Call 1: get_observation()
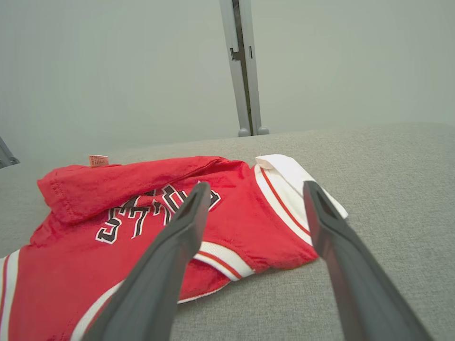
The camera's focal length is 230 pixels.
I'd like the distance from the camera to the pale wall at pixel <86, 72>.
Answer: 0.813 meters.
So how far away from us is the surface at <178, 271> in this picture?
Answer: 0.075 meters.
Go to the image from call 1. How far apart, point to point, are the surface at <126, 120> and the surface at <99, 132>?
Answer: 0.124 meters.
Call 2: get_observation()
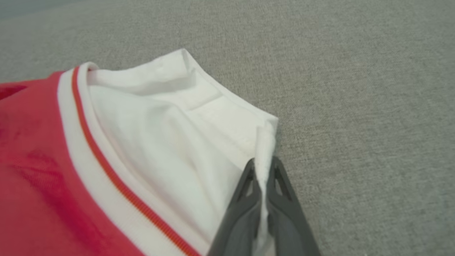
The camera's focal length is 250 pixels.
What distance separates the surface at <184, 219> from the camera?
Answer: 0.093 meters.
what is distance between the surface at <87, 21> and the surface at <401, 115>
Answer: 0.252 meters.
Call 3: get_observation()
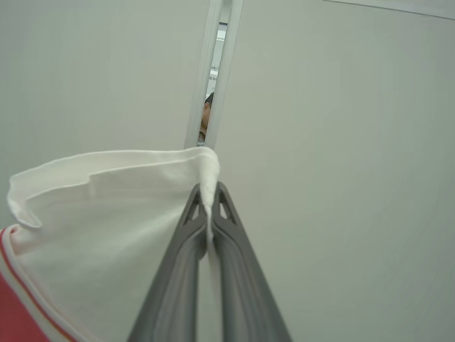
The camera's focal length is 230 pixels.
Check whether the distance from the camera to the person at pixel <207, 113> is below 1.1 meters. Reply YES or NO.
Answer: YES.
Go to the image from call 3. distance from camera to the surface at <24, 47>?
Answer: 0.650 meters.
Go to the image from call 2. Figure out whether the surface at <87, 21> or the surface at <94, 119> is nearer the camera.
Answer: The surface at <94, 119>.
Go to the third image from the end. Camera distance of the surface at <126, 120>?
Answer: 0.889 meters.
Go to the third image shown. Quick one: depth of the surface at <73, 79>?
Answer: 0.663 meters.
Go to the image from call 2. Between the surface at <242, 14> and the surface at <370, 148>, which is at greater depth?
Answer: The surface at <242, 14>.
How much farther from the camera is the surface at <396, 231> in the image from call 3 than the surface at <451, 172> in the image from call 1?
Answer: 0.422 meters.
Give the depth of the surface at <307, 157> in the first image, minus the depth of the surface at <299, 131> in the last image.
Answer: -0.331 meters.
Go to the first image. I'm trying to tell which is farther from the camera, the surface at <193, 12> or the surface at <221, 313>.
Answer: The surface at <193, 12>.
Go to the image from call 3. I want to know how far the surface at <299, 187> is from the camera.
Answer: 0.690 meters.
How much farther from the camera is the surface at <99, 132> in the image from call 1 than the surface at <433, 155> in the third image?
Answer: 0.233 meters.
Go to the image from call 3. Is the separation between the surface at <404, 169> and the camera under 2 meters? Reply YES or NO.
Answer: YES.
